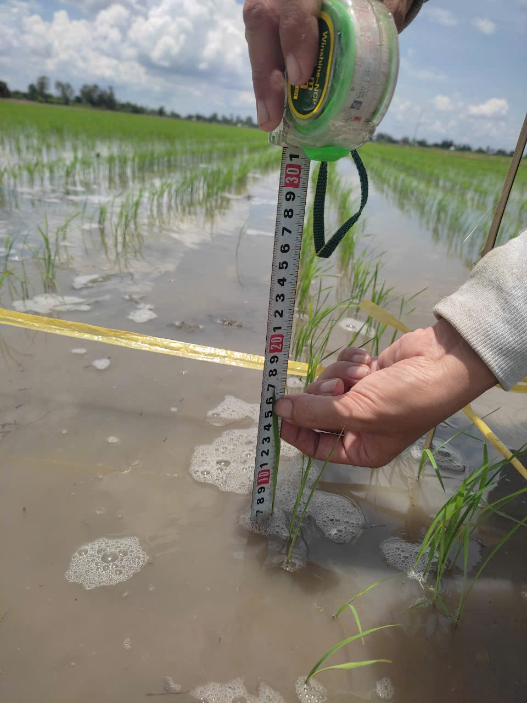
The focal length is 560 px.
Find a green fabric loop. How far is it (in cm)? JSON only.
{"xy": [320, 210], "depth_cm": 36.5}
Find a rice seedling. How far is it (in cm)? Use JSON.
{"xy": [299, 497], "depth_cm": 39.4}
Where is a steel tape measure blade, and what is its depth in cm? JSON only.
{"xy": [279, 316], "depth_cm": 36.5}
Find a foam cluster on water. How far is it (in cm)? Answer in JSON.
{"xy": [240, 476], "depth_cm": 47.2}
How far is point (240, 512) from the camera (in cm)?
43.6
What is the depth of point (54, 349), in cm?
62.5
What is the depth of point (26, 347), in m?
0.62
